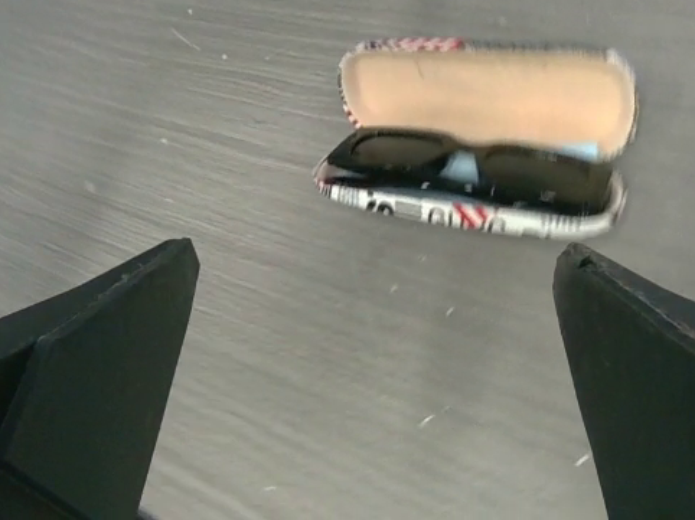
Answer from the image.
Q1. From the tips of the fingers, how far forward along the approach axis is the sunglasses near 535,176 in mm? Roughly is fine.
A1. roughly 117mm

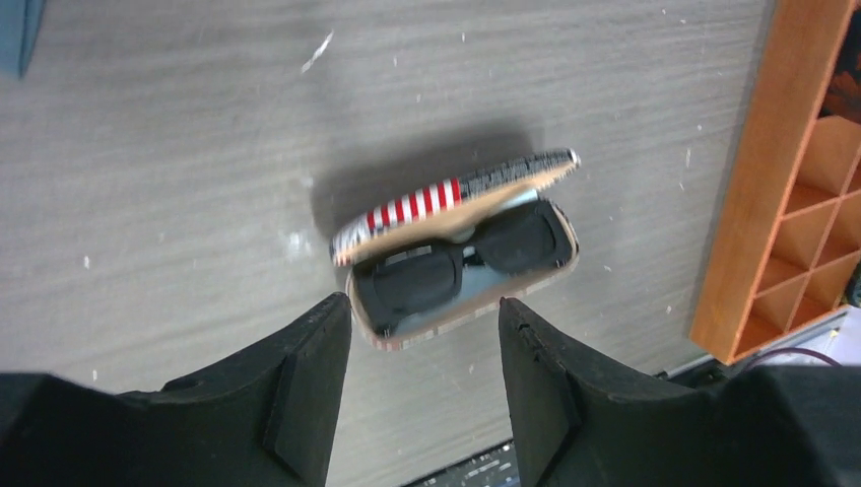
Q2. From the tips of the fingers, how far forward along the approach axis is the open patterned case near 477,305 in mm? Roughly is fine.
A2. roughly 70mm

